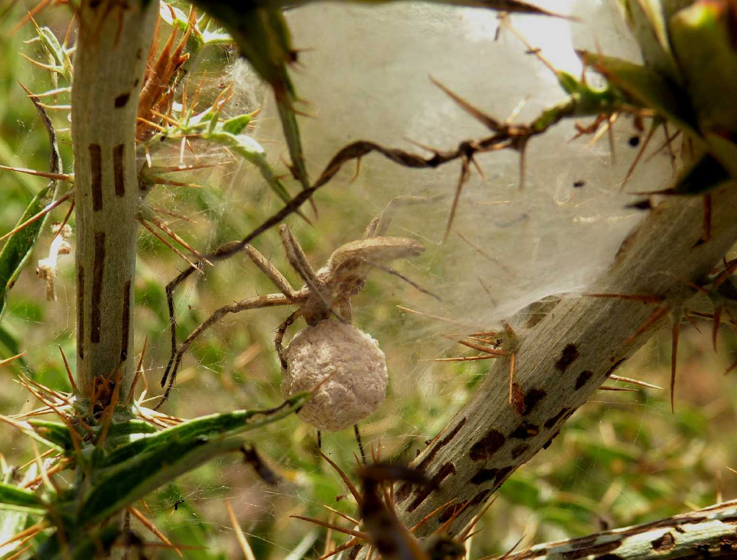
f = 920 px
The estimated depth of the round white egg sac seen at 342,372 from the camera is 90 mm.
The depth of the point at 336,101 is 84 mm.
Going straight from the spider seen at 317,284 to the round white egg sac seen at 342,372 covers 10 mm.
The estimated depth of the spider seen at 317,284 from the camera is 95 mm.
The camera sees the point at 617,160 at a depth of 86 mm.
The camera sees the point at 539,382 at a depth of 89 mm.
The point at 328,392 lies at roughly 89 mm from the camera.
